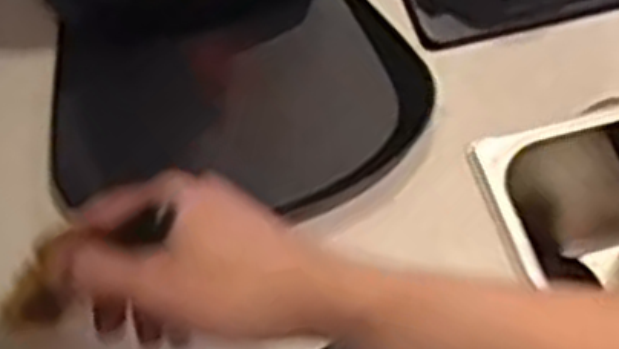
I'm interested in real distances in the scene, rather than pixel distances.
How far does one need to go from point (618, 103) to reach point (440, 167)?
12.7 cm

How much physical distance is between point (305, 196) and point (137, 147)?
104 millimetres

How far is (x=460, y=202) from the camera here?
2.180 feet

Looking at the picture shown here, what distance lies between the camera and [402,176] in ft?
2.196

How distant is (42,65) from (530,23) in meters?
0.317

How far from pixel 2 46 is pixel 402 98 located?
260 mm

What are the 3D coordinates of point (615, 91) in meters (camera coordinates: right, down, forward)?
(0.196, -0.053, 0.710)

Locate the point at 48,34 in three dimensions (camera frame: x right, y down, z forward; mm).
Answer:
(-169, -91, 733)

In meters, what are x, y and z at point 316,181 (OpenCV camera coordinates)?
(0.004, 0.004, 0.671)

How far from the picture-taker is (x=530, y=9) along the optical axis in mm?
743

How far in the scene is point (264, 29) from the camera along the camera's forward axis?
0.704 metres

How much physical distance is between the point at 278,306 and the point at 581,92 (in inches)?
12.49

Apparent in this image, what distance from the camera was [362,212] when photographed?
2.169ft

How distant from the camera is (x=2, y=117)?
692 millimetres

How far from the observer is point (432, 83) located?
2.287 ft

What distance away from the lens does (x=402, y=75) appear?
70.3 centimetres

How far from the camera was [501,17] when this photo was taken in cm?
73.9

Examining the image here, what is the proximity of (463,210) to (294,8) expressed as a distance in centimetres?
17.1
